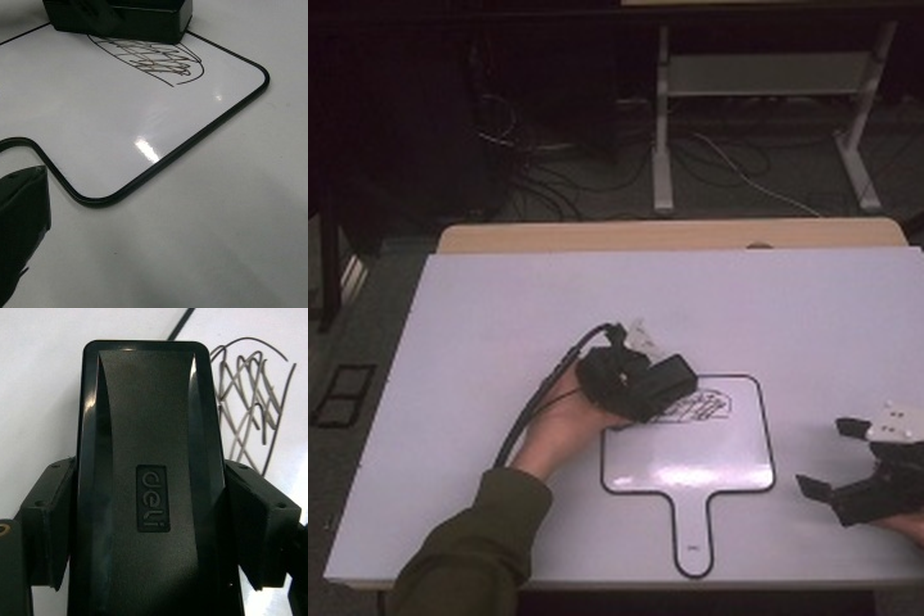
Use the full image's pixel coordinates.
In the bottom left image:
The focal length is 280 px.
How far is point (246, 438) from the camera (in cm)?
12.9
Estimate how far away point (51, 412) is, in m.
0.142
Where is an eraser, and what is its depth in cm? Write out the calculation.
Pixel: (147, 488)
Opposite edges: (77, 478), (223, 478)
Span in the image = 223 - 77 = 146 px
Actual span ≈ 4.3 cm
Distance from the camera = focal length × actual span / span in the image = 280 × 4.3 / 146 = 8.2 cm
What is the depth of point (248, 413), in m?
0.134
